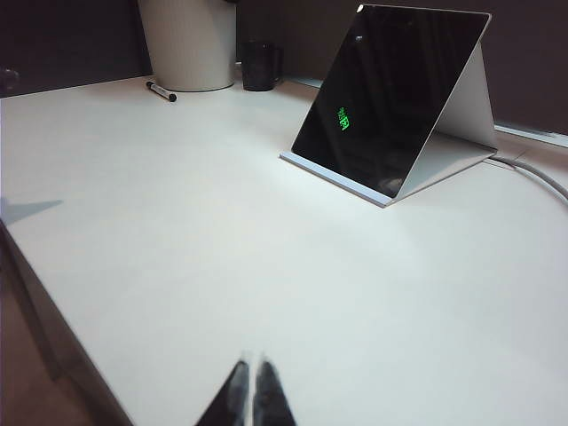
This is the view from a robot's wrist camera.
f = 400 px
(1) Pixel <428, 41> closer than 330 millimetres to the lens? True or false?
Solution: false
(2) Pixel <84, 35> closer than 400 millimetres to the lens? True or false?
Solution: false
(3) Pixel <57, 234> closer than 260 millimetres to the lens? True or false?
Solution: false
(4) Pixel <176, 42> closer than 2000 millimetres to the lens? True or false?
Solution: true
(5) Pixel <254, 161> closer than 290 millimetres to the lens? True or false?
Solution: false
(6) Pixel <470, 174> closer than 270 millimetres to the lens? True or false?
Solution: false
